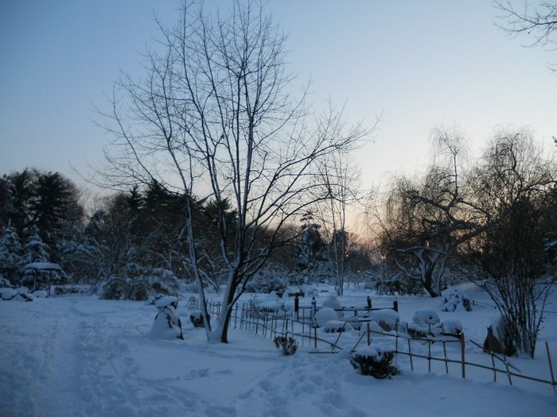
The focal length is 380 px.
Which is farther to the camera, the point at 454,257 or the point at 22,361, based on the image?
the point at 454,257

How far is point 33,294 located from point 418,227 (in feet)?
81.9

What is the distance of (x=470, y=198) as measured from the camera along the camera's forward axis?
20.0 meters

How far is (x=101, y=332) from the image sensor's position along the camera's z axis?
10008 millimetres

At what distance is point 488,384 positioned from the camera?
491 centimetres

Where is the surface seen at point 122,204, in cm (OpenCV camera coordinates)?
(-1313, -34, 3183)

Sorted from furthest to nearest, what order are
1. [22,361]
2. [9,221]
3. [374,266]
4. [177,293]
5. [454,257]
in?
[374,266], [9,221], [177,293], [454,257], [22,361]

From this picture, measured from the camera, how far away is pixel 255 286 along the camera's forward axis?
111ft

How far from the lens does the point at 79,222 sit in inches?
1779

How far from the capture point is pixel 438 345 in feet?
30.0

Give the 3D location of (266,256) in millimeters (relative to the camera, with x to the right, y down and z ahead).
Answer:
(-296, 1164, 9039)

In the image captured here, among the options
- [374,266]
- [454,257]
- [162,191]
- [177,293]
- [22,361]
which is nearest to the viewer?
[22,361]

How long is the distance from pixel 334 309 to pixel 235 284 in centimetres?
581

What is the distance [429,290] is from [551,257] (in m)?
8.12

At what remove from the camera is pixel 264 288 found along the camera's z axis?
109 feet

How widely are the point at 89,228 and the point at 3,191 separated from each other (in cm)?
849

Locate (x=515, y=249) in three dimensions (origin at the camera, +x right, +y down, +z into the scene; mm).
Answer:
(4479, 768, 7133)

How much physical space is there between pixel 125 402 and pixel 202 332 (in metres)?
7.22

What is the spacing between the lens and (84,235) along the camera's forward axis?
35.8m

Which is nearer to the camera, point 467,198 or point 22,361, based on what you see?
point 22,361

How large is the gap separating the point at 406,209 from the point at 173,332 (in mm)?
16348

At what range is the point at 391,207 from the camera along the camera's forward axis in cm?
2316

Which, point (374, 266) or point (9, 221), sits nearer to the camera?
point (9, 221)
